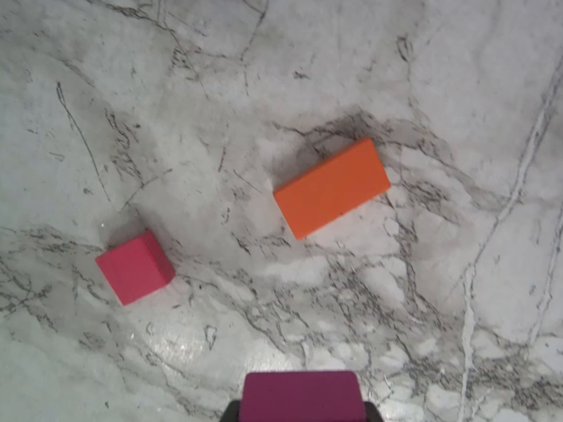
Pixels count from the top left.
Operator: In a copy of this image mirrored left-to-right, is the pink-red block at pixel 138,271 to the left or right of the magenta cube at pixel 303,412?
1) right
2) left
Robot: 1
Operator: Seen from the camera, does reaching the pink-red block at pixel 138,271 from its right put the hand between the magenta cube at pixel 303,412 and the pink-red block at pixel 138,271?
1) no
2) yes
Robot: 2
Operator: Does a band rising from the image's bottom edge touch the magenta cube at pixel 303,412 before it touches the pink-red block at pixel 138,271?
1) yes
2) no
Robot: 1
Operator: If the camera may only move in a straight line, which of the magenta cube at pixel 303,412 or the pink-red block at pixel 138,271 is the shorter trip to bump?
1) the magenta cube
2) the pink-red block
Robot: 1
